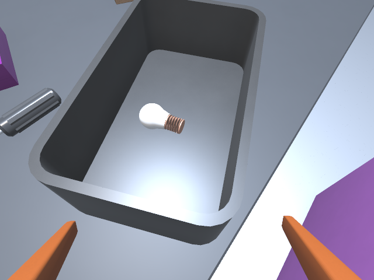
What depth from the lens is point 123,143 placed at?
253mm

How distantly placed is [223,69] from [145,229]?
0.728ft

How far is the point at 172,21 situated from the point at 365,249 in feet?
1.930

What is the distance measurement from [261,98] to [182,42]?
0.423 ft

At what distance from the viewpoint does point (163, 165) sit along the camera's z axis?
0.241m

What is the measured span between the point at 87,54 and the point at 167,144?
0.620 ft

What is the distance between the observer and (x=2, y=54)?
289 millimetres

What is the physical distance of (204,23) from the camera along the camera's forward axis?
0.287 metres

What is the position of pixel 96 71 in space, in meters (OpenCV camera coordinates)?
(-0.081, -0.062, 0.211)

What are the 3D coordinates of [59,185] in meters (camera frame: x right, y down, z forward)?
(-0.082, 0.029, 0.151)

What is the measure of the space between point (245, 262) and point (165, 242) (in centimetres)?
84.0

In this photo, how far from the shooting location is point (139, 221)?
0.590ft

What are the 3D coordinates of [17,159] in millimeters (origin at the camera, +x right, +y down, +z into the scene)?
(-177, 20, 244)

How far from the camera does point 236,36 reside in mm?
292

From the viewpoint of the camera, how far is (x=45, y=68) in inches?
12.40

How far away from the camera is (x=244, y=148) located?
168 millimetres

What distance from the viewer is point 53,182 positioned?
0.497ft
